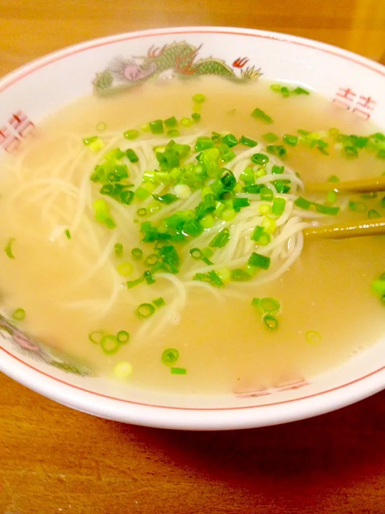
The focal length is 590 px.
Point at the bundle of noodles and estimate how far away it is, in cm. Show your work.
Position in the image: (169, 213)
Opposite edges: (9, 203), (335, 213)
Size in the image = √((335 − 9)² + (213 − 203)²) = 326 px
True size ≈ 14.0 cm
Distance = focal length × true size ÷ size in the image = 590 × 14.0 ÷ 326 = 25.3 cm
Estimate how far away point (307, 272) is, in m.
0.24
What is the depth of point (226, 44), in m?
0.31
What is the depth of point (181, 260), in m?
0.24
